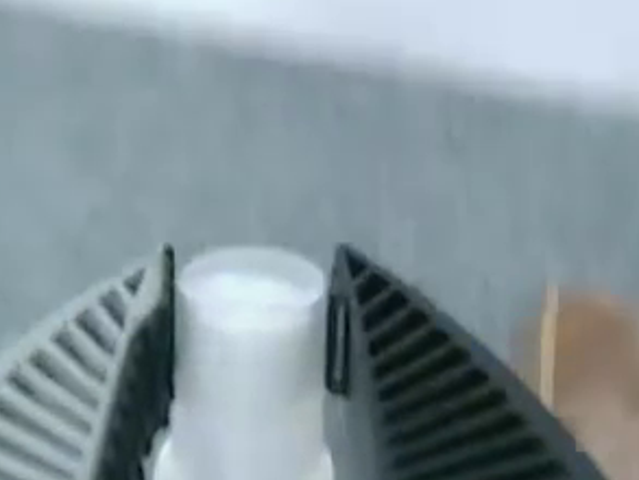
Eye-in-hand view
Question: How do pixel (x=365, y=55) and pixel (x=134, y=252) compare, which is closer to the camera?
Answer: pixel (x=134, y=252)

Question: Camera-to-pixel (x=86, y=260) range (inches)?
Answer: 16.1 in

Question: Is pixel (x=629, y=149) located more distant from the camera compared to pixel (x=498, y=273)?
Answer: yes

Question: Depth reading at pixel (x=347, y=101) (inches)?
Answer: 19.5 in

